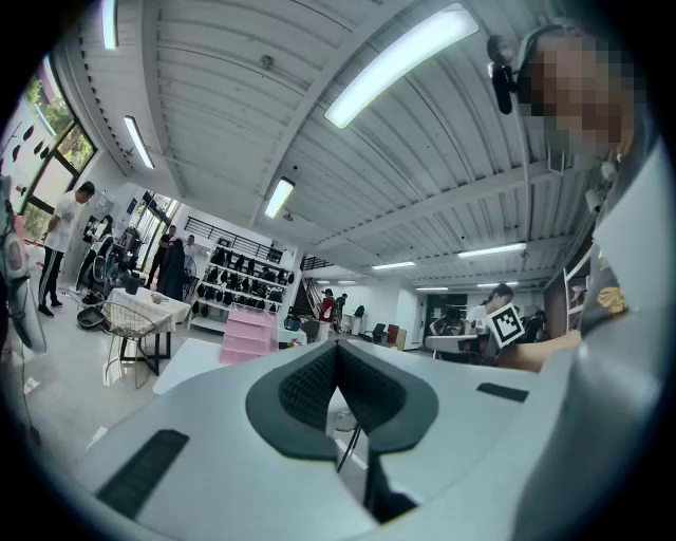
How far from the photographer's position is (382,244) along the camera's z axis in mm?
3701

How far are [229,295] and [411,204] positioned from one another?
148.39 inches

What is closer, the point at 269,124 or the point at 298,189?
the point at 269,124

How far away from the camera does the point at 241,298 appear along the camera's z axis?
3.078 metres

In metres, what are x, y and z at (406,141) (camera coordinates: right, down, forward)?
(0.718, -1.278, 1.305)

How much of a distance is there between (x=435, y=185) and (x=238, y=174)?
2.996 meters

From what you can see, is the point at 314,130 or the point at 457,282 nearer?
the point at 314,130

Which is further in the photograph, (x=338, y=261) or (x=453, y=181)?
(x=338, y=261)

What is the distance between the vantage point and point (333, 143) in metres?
1.526

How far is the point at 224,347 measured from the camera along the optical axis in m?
0.638

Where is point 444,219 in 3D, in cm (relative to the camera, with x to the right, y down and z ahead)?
(178.7, -77.0, 228.3)

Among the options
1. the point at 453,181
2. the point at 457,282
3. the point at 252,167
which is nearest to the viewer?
the point at 453,181

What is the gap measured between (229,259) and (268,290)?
1183 mm

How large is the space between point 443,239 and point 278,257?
9.401 metres

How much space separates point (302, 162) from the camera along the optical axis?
73.39 inches

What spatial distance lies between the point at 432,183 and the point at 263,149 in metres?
2.221

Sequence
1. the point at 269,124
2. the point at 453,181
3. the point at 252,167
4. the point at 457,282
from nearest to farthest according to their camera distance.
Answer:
1. the point at 269,124
2. the point at 453,181
3. the point at 252,167
4. the point at 457,282

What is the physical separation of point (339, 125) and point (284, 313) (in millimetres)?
4035

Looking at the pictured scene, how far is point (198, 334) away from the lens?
2.389 m

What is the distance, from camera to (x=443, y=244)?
3012 mm

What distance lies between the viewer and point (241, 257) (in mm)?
3142

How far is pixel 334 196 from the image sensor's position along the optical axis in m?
2.427

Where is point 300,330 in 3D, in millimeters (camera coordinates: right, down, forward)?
(-642, 1169, 2731)
